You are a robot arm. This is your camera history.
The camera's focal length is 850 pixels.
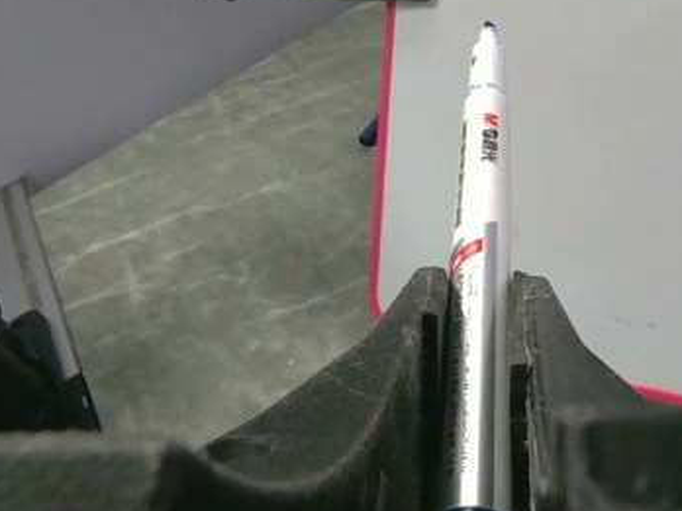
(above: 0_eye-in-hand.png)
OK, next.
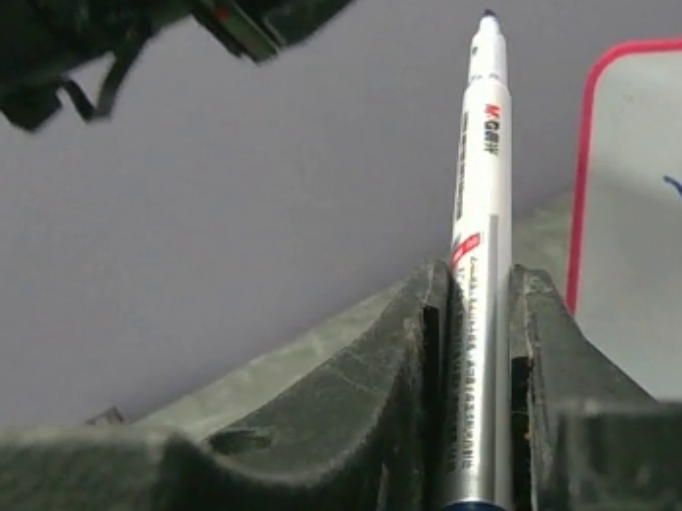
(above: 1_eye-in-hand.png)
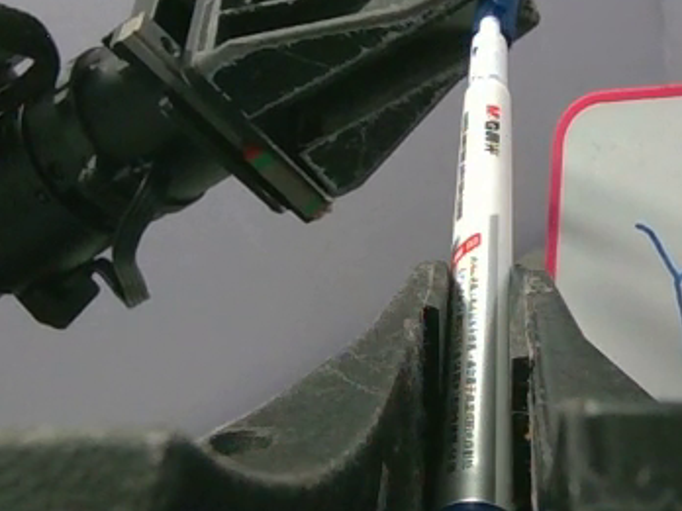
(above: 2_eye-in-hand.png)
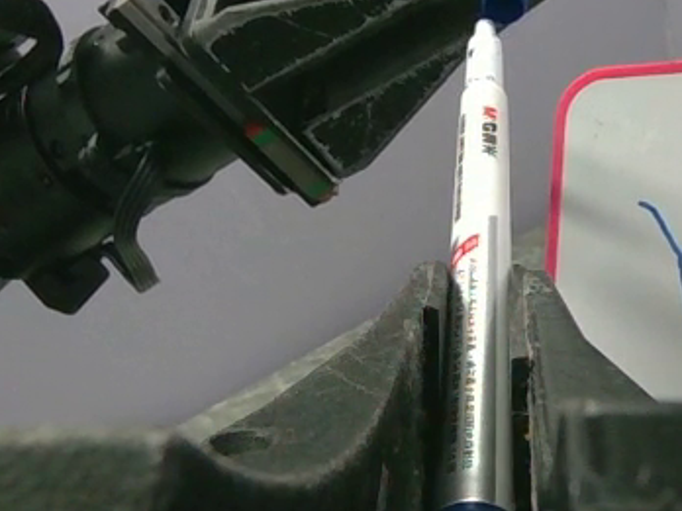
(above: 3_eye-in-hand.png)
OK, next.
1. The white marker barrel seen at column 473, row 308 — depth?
about 13.0 cm
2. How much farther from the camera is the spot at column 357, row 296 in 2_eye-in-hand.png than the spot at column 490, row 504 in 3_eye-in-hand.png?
72.0 cm
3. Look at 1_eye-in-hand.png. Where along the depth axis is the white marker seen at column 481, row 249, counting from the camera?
about 14.0 cm
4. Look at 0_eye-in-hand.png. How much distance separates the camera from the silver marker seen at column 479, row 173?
about 15.5 cm
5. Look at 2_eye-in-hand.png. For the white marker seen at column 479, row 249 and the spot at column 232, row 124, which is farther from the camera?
the spot at column 232, row 124
